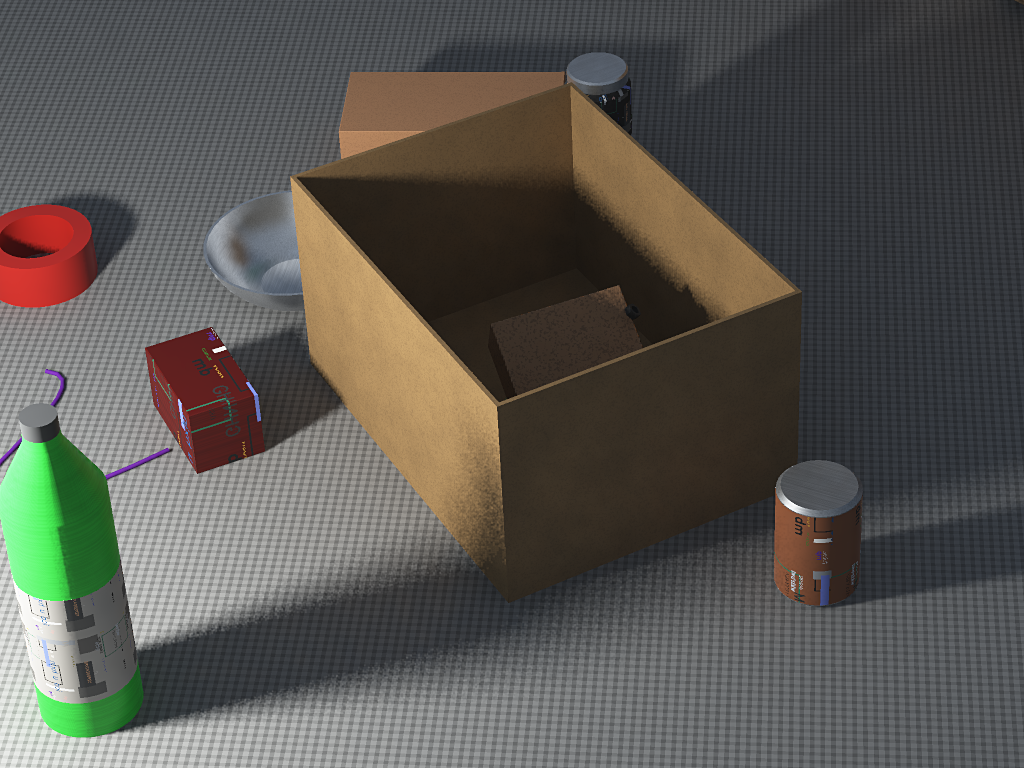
<question>Work out whether the box at 205,400 or the bottle at 69,582 is the more distant one.</question>
<answer>box</answer>
<question>depth from camera for the point at 470,472
In feet, please. Number only.</question>
<answer>8</answer>
<question>Find which of the point at 311,218 and the point at 879,154 lies farther from the camera.</question>
<answer>point at 879,154</answer>
<question>Which is nearer in depth, the point at 523,731 or the point at 79,405?</question>
<answer>point at 523,731</answer>
<question>what depth is the can at 817,532 at
In feet, please. Number only.</question>
<answer>8</answer>
